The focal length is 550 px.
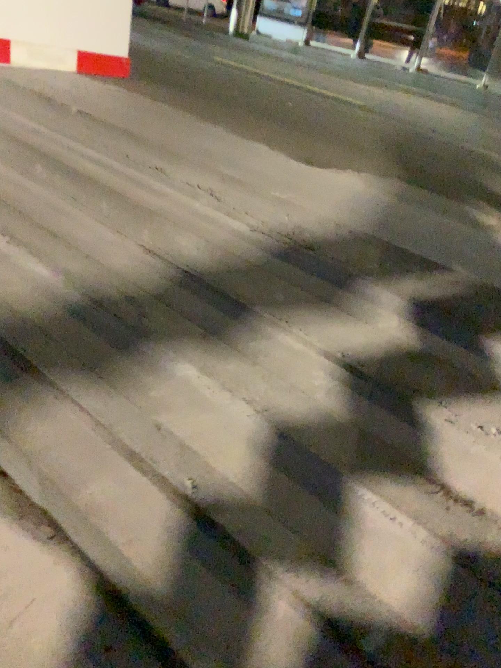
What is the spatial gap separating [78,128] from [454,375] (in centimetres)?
228

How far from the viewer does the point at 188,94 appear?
4.55 meters

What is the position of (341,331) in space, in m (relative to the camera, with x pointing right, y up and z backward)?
(0.30, -0.01, -1.77)

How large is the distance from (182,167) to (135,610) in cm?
179

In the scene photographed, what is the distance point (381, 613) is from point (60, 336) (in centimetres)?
138

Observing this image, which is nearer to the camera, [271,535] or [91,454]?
[271,535]

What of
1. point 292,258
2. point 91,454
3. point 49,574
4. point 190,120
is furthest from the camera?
point 190,120

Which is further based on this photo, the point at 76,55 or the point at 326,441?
the point at 76,55

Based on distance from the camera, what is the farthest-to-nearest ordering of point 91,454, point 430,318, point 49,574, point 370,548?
point 430,318 > point 91,454 > point 49,574 > point 370,548

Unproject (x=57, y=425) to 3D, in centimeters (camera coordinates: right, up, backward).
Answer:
(-62, -32, -177)

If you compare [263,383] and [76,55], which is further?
[76,55]

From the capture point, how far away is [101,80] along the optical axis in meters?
4.01

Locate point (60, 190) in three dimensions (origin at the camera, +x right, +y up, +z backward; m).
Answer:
(-0.89, 0.64, -2.57)

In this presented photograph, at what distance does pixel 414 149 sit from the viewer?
4613 mm

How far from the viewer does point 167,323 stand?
6.35ft

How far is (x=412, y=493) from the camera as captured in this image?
1485 millimetres

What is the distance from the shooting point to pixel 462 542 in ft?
4.59

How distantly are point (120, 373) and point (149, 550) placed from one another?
1.96 feet

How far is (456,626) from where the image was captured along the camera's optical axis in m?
1.24

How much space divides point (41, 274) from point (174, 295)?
0.65 meters

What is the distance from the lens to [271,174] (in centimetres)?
252

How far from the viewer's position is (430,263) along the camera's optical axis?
6.22 feet

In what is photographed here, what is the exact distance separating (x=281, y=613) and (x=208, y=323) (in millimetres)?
912
